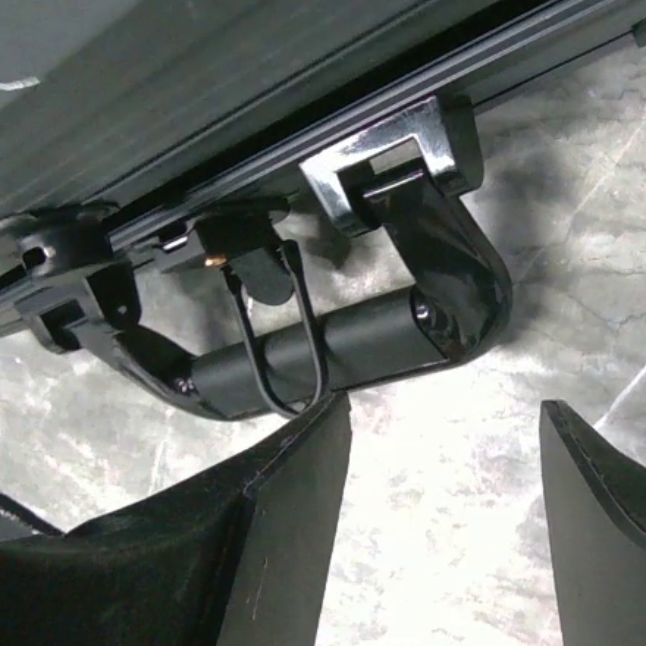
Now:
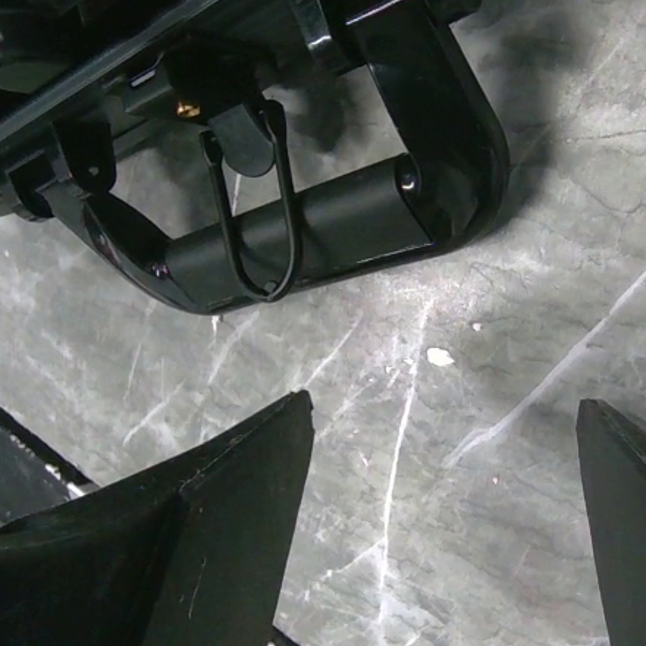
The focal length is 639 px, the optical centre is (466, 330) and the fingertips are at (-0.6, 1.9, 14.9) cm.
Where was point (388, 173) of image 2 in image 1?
[403, 306]
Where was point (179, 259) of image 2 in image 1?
[205, 376]
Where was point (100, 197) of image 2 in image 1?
[129, 331]
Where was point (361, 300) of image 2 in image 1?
[379, 400]
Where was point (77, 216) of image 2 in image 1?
[106, 348]
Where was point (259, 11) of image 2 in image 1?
[279, 179]
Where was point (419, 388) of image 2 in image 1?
[440, 477]
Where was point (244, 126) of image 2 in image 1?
[263, 264]
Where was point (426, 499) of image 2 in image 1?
[454, 576]
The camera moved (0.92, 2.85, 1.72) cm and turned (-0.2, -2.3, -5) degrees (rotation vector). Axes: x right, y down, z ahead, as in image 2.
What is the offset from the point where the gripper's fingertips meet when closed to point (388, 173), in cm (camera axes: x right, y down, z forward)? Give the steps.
In image 1: (403, 306)
Lens distortion: small
With the camera's turn undone = (403, 306) rotated by (0.2, 2.3, 5) degrees = (431, 300)
Shift in y = 300 − 173 = 127 px
Pixels from centre = 300 − 330 = -30 px
Depth = (focal length × move down − pixels from centre × move ahead) / shift = (639 × 2.85 − (-30) × 1.72) / 127 = (1821.15 − (-51.6)) / 127 = 1872.75 / 127 = 14.7 cm
Right of the camera = (x − centre x) × depth / focal length = (388 − 466) × 14.7 / 639 = -1.8 cm
Down from the camera = (y − centre y) × depth / focal length = (173 − 330) × 14.7 / 639 = -3.6 cm
From the fingertips = (right, down, depth) − fingertips = (-1.8, -3.6, 14.7) − (-0.6, 1.9, 14.9) = (-1.2, -5.5, -0.2) cm
If I closed now, would that point be between the fingertips? no
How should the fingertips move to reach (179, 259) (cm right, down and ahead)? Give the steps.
In image 1: (205, 376)
Lens distortion: small
With the camera's turn undone = (205, 376) rotated by (0.2, 2.3, 5) degrees = (232, 352)
Shift in y = 352 − 259 = 93 px
Pixels from centre = 352 − 330 = 22 px
Depth = (focal length × move down − pixels from centre × move ahead) / shift = (639 × 2.85 − 22 × 1.72) / 93 = (1821.15 − 37.84) / 93 = 1783.31 / 93 = 19.2 cm
Right of the camera = (x − centre x) × depth / focal length = (179 − 466) × 19.2 / 639 = -8.6 cm
Down from the camera = (y − centre y) × depth / focal length = (259 − 330) × 19.2 / 639 = -2.1 cm
From the fingertips = (right, down, depth) − fingertips = (-8.6, -2.1, 19.2) − (-0.6, 1.9, 14.9) = (-8.0, -4.0, 4.3) cm
If I closed now, would that point be between the fingertips? no
